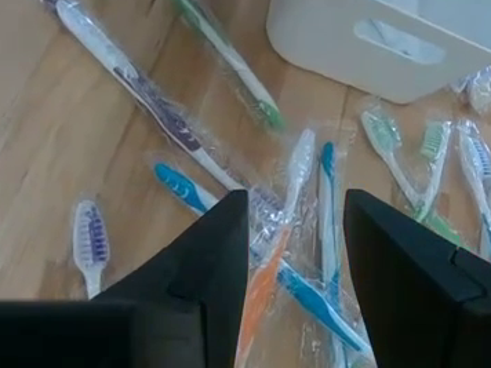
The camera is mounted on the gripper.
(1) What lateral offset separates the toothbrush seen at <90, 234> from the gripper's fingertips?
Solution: 8.9 centimeters to the left
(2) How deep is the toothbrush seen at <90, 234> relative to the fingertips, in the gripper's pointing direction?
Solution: 7.7 centimeters
